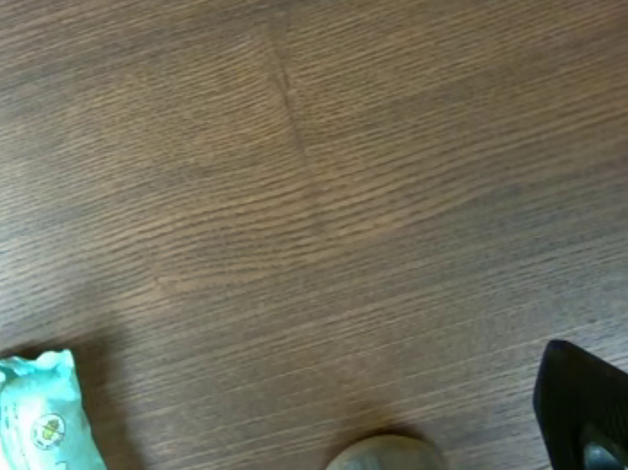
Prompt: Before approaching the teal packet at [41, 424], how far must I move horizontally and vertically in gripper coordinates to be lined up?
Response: 0.082m to the left and 0.110m down

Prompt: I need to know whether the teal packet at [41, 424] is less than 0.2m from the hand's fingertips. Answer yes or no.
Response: yes

